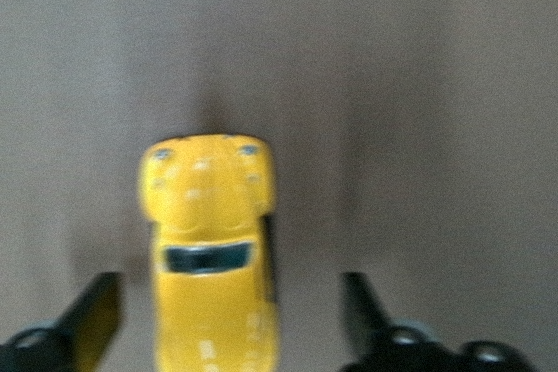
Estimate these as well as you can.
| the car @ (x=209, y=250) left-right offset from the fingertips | 0.2 in to the left |
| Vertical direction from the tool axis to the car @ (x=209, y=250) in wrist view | up |
